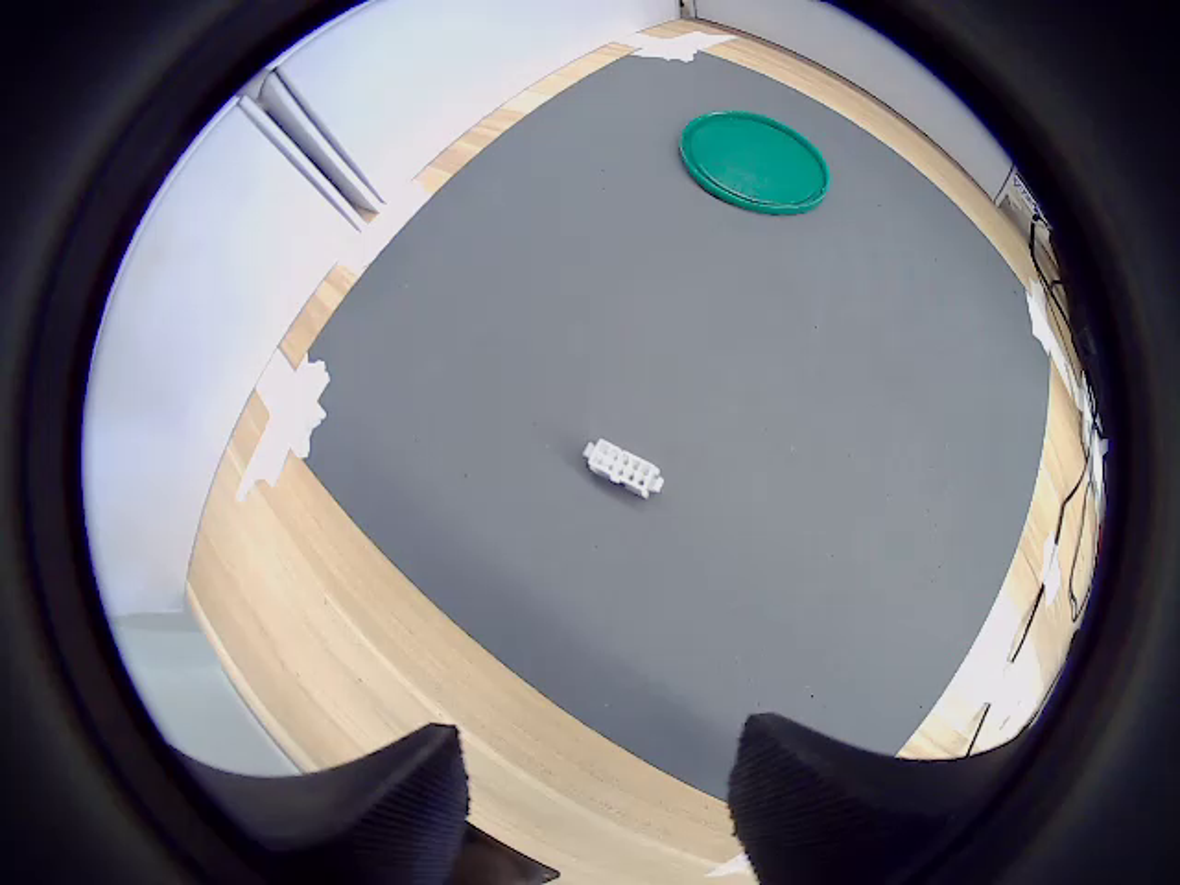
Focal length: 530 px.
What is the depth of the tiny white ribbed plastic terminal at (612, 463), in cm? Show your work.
Physical size ~ 3.1 cm
Edges: (585, 450), (661, 488)
Apparent size = sqrt((661 - 585)**2 + (488 - 450)**2) = 85 px
Depth = focal length * physical size / apparent size = 530 * 3.1 / 85 = 19.3 cm
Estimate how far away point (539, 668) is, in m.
0.202
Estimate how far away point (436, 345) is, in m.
0.228
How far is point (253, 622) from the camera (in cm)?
22.6
